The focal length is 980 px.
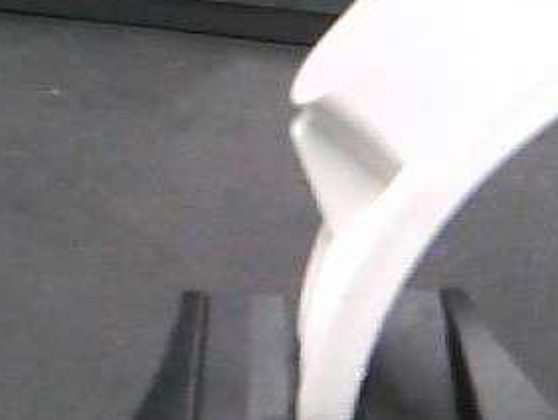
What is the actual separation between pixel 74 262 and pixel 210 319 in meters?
0.62

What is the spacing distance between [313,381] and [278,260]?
62.3cm

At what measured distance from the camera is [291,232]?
0.74m

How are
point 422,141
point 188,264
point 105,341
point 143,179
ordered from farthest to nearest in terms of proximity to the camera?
1. point 143,179
2. point 188,264
3. point 105,341
4. point 422,141

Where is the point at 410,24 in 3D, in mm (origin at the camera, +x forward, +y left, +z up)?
(93, -13, 18)

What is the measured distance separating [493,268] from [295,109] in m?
0.27

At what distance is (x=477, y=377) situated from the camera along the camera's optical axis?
9.5 cm

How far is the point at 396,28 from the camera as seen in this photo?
0.09 m

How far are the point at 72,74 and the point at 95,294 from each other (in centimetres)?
35.7

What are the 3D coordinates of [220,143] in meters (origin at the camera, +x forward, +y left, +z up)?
(0.852, 0.051, 0.058)

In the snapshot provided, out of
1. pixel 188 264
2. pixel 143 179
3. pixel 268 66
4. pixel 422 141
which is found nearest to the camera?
pixel 422 141

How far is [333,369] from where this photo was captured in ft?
0.28

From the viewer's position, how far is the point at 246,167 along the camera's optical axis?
0.82 meters

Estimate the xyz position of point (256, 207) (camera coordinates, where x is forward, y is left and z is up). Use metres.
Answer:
(0.769, 0.018, 0.003)

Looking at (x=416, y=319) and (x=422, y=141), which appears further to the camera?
(x=416, y=319)

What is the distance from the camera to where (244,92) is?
3.070 feet

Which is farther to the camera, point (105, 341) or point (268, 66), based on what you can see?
point (268, 66)

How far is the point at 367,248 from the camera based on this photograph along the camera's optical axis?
0.281ft

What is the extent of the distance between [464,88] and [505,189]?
2.357ft

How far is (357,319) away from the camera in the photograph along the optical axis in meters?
0.09

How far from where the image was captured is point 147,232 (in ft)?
2.44

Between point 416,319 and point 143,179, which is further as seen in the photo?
point 143,179
